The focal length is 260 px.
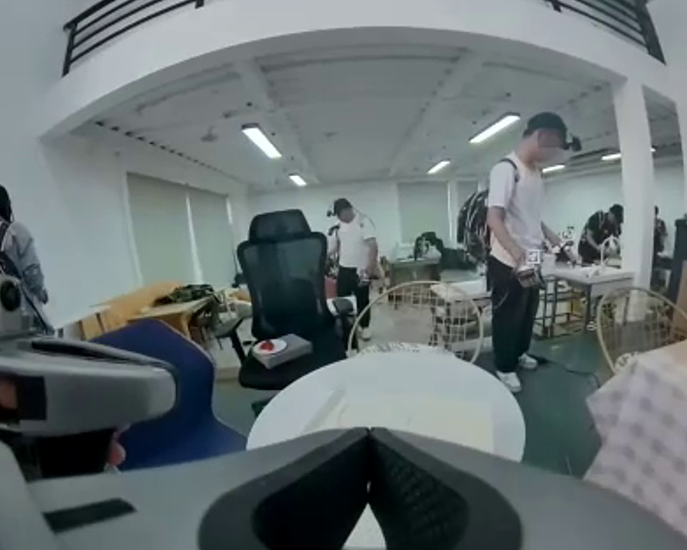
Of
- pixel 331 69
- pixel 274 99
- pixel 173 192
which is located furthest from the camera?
pixel 173 192

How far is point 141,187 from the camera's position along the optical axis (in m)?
3.199

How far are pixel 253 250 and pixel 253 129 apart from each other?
6.553 feet

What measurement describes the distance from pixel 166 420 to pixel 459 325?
5.967ft

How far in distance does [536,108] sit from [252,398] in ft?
15.409

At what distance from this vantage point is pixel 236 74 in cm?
211.1

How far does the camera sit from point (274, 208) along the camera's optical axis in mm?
5250

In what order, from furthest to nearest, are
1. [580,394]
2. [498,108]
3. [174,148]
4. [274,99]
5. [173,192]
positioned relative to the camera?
1. [173,192]
2. [174,148]
3. [498,108]
4. [274,99]
5. [580,394]

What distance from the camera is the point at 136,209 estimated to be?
3087 millimetres

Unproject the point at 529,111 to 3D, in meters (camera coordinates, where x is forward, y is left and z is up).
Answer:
(2.948, -2.538, 2.401)

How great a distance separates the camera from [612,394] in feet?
1.387

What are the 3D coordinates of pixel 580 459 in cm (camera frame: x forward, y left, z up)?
(72.3, -102.8, -79.6)

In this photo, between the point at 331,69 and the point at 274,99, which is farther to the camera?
the point at 274,99

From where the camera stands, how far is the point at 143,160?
122.43 inches

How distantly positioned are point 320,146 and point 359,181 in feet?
3.470

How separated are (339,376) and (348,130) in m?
4.116

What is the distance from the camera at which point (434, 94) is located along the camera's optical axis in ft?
9.089

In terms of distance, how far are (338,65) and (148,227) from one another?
313.0cm

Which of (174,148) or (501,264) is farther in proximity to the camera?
(174,148)

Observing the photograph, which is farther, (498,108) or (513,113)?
(498,108)

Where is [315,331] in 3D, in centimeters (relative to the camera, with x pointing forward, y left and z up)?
(148.7, 16.3, -31.7)

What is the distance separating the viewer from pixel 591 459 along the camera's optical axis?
698mm

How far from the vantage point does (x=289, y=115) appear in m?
3.159
